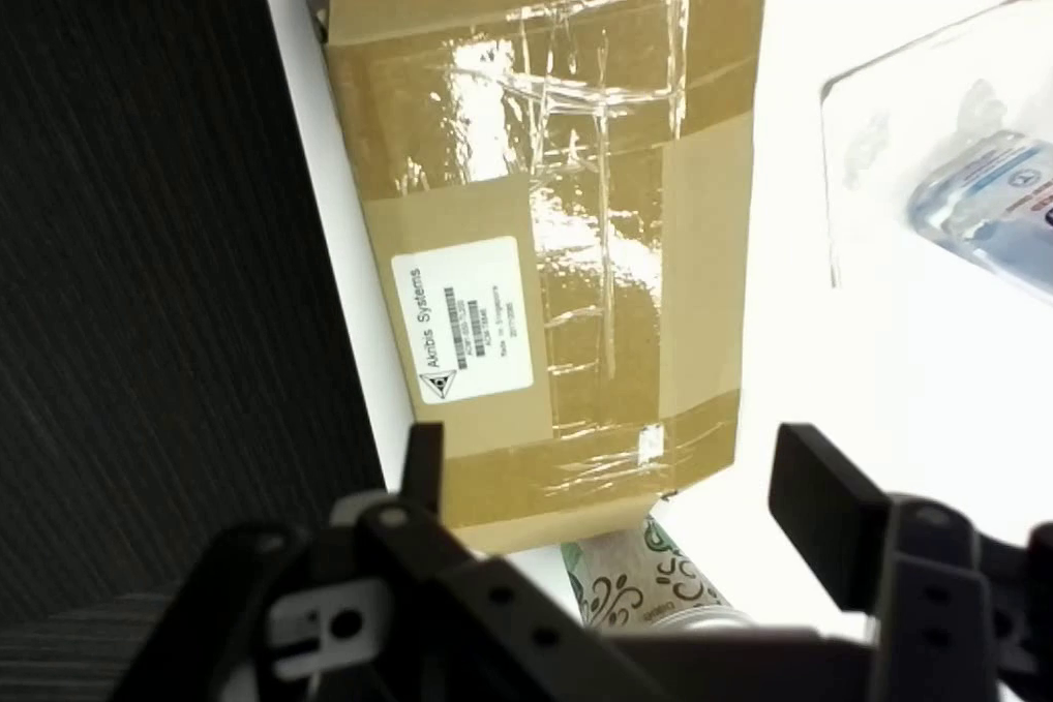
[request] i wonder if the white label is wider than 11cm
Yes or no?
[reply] no
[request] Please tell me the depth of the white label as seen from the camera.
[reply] Estimated at 31.7cm.
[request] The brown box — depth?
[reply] Approximately 27.8cm.
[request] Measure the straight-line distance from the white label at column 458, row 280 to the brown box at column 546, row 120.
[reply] Just about 7.4cm.
